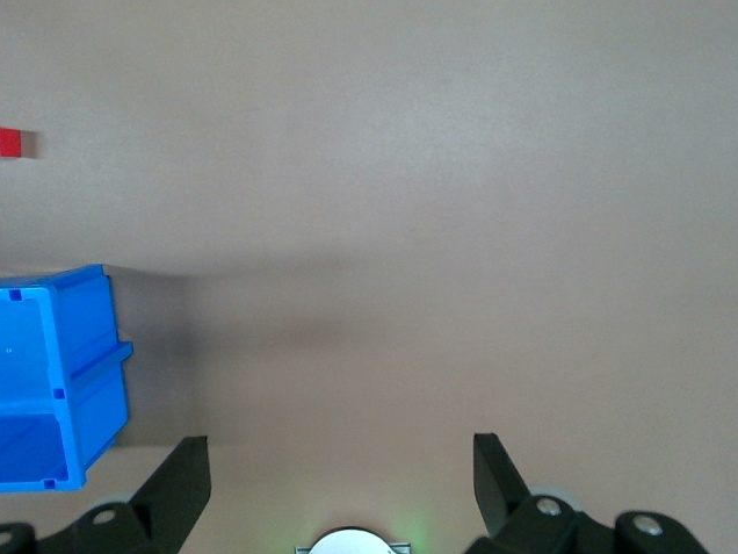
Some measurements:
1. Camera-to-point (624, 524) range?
9.6 cm.
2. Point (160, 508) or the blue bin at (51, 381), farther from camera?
The blue bin at (51, 381).
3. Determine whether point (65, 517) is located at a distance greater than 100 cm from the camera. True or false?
False.
